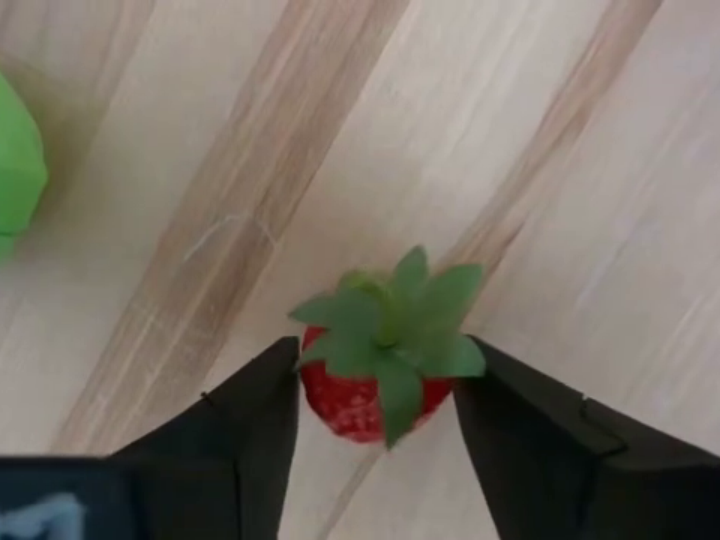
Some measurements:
In this picture, how far from the camera is the small red strawberry located at 362,393?
Answer:
about 89 millimetres
Need to know the nearer one: the spot at 657,353 or the spot at 173,110.
Answer:
the spot at 173,110
At what distance from the camera does the spot at 681,426 appear?
Answer:
about 128 millimetres
Is the spot at 9,240 more remote from the camera than the spot at 336,234?
Answer:
no
Kindly provide the distance between the spot at 173,162 and the small red strawberry located at 362,393.
Answer:
about 64 millimetres
Guess how far the spot at 173,162 is from the lens.
Answer:
about 105 millimetres
